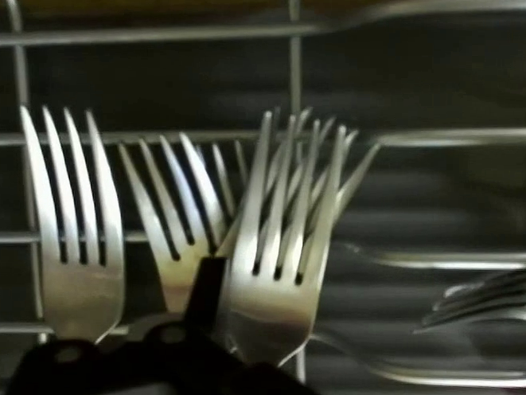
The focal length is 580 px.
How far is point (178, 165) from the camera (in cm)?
18.6
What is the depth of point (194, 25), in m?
0.181
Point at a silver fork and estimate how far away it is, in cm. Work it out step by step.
Location: (82, 273)
Endpoints: (38, 226), (120, 216)
Span in pixels = √((120 − 38)² + (226 − 216)²) = 83 px
Physical span ≈ 2.7 cm
Distance from the camera = focal length × physical span ÷ span in pixels = 580 × 2.7 ÷ 83 = 18.9 cm
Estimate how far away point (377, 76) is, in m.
0.190
